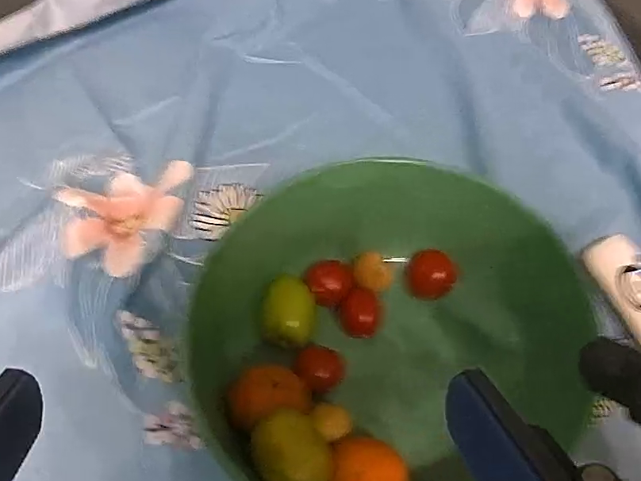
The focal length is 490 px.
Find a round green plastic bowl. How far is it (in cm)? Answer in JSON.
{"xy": [550, 257], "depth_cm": 22.4}
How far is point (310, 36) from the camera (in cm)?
48.0
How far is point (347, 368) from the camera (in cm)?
26.9
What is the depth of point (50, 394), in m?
0.276
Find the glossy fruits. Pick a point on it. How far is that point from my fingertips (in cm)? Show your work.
Where the fingertips would meet: at (249, 362), depth: about 13.1 cm
Glossy fruits: at (320, 376), depth: about 25.2 cm
Forward = object depth - fingertip depth = 25.2 - 13.1 = 12.1 cm
Right of the fingertips: about 3.8 cm
Down from the fingertips: about 4.1 cm
Straight-line distance = sqrt(forward^2 + right^2 + down^2) = sqrt(12.1^2 + 3.8^2 + 4.1^2) = 13.3 cm
